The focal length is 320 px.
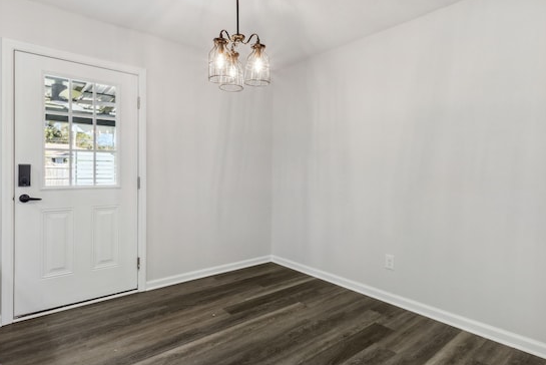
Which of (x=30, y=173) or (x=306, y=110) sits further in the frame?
(x=306, y=110)

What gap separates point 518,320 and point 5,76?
3.96 meters

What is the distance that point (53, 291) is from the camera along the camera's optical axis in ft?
8.19

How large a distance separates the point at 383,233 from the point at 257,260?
1.61m

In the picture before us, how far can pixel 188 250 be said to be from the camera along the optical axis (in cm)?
331

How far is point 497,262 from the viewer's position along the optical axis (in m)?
2.31

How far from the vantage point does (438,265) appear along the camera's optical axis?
2.61 m

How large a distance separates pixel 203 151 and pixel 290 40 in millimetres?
1432

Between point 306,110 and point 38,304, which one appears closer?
point 38,304

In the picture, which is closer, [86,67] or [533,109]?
[533,109]

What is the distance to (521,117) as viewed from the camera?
2.18 m

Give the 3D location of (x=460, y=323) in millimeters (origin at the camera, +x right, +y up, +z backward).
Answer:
(1385, -1040, -2469)

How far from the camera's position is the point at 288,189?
386 cm

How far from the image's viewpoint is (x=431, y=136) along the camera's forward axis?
2605 millimetres

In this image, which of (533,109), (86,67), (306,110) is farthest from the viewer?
(306,110)

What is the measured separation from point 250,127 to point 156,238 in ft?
5.34

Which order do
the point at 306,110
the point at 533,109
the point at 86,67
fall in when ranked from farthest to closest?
the point at 306,110, the point at 86,67, the point at 533,109

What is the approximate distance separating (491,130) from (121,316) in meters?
3.07

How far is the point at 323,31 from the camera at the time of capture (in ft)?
9.60

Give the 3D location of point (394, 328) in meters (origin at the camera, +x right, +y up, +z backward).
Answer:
(0.89, -1.07, -2.43)

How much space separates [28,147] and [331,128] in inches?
106

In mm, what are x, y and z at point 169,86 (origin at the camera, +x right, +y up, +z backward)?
(-1022, 948, -3071)

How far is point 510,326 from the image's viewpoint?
2265 millimetres
